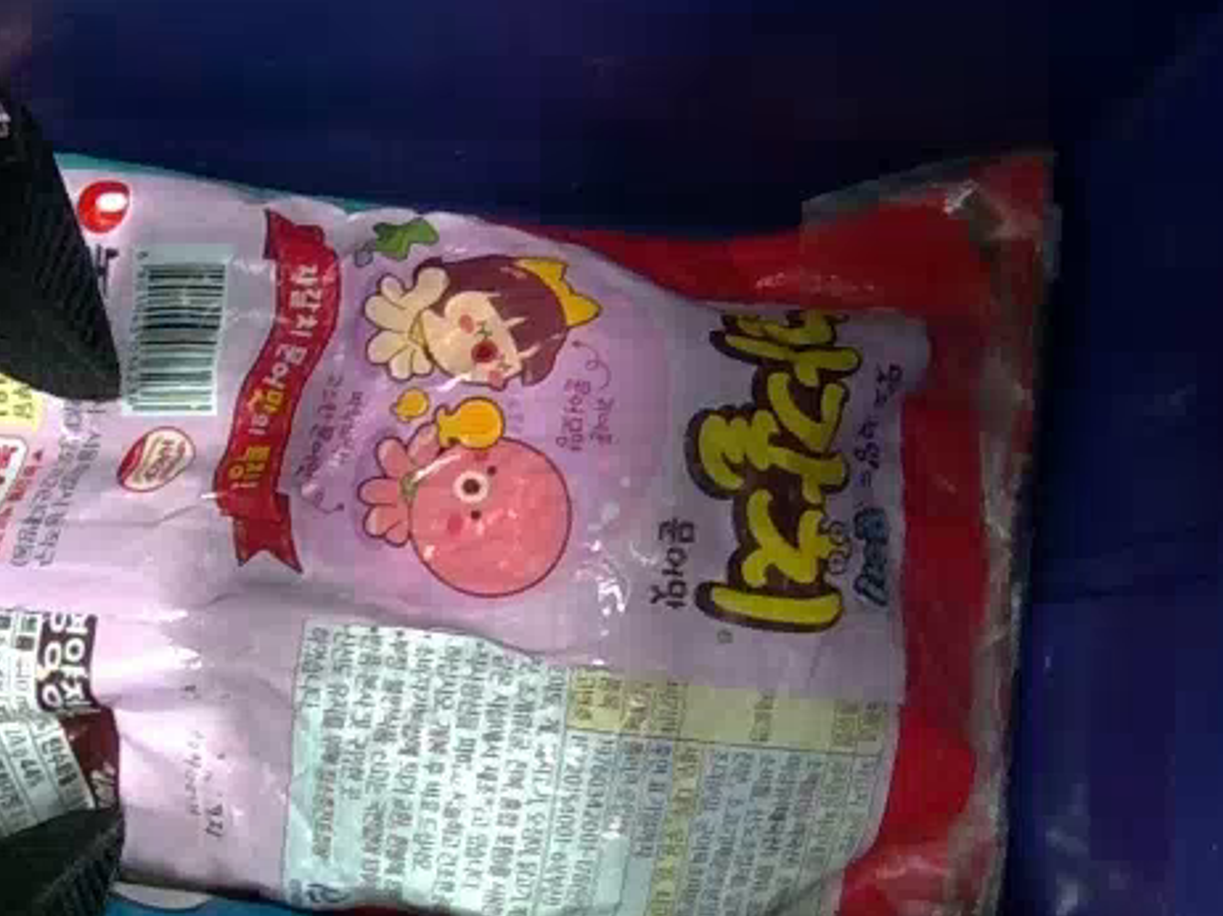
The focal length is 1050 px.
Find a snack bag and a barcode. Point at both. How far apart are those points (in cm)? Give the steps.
Snack bag: at (493, 578), depth ≈ 17.2 cm
Barcode: at (176, 289), depth ≈ 18.1 cm
Offset in the image plane ≈ 7.5 cm
Depth offset = 18.1 − 17.2 = 0.9 cm
Straight-line distance = √(offset in the image plane² + depth offset²) = √(7.5² + 0.9²) = 7.6 cm
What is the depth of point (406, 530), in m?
0.173
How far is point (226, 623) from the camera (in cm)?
17.2
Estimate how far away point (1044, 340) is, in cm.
20.1
